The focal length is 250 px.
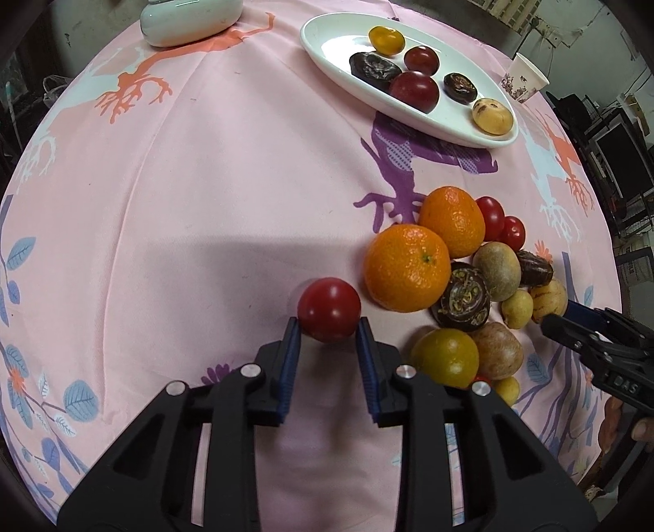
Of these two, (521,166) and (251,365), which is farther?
(521,166)

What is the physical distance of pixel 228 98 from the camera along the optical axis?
15.8 cm

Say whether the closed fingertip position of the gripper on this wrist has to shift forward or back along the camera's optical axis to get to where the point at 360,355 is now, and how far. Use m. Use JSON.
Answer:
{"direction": "back", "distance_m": 0.029}

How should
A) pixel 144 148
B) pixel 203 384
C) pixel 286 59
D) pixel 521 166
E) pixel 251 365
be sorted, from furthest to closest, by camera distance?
pixel 521 166
pixel 286 59
pixel 144 148
pixel 203 384
pixel 251 365

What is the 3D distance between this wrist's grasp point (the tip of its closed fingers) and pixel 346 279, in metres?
0.028

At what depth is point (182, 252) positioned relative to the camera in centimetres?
12.3

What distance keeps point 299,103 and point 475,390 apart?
0.657 feet

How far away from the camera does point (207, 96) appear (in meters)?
0.155

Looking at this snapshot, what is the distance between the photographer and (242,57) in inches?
6.91

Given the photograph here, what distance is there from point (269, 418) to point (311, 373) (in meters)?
0.058

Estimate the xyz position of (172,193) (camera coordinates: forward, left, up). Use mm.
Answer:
(130, 95, 41)

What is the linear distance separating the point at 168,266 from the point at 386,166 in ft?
0.499

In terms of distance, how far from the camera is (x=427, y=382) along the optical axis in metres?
0.072

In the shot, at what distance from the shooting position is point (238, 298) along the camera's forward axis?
0.406ft

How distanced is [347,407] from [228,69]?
0.279 metres

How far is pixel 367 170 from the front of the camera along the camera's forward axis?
0.153 meters

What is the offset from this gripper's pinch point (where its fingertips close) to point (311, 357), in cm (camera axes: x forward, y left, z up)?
(-0.7, 0.8, -1.5)

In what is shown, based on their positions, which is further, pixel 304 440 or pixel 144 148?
pixel 144 148

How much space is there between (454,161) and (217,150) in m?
0.186

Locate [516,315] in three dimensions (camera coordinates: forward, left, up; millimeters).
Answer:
(138, -134, -39)

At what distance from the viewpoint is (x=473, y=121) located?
20.6 centimetres

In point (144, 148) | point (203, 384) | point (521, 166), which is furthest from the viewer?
point (521, 166)

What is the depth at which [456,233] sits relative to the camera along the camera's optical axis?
126mm

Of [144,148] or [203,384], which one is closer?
[203,384]

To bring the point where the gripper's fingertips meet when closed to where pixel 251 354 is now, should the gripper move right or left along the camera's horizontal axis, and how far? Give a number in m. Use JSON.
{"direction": "left", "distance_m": 0.038}

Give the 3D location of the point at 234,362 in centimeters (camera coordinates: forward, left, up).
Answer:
(11.4, 4.7, -5.2)

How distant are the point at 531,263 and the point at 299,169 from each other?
17.9 cm
